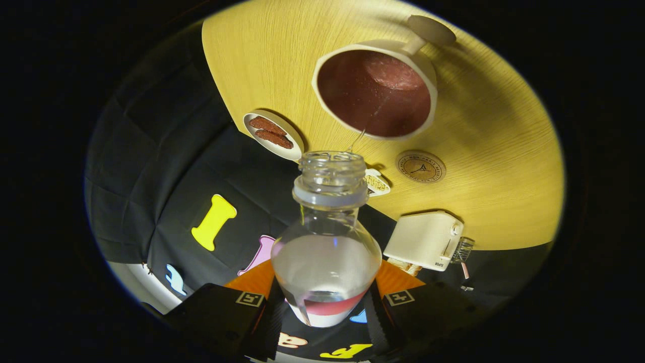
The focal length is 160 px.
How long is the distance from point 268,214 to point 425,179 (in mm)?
591

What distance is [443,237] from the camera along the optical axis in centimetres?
28.6

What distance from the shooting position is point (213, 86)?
21.03 inches

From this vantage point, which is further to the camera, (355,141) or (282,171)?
(282,171)

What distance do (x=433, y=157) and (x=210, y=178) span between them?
0.89m

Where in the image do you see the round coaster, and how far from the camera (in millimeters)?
(420, 166), 262 millimeters

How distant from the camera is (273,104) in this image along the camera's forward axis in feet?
1.02

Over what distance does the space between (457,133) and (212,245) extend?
934 mm

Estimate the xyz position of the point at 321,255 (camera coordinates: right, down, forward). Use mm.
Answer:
(-2, 40, 78)

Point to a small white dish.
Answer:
(297, 148)

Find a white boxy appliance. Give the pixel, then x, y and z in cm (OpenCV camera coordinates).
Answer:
(426,239), at (23.5, 13.9, 32.0)

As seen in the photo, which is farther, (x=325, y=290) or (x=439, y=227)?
(x=439, y=227)

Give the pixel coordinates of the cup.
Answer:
(375,91)

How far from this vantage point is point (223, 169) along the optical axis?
705mm

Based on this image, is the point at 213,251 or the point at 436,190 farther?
the point at 213,251

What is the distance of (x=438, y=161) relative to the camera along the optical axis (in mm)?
223

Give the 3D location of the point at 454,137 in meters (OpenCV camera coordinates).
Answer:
(0.176, -0.080, 0.165)

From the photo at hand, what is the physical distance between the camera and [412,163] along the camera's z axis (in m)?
0.27

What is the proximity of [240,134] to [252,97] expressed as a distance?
1.763 feet

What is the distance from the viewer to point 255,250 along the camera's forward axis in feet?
2.01

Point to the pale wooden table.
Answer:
[504,151]

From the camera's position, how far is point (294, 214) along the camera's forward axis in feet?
2.18
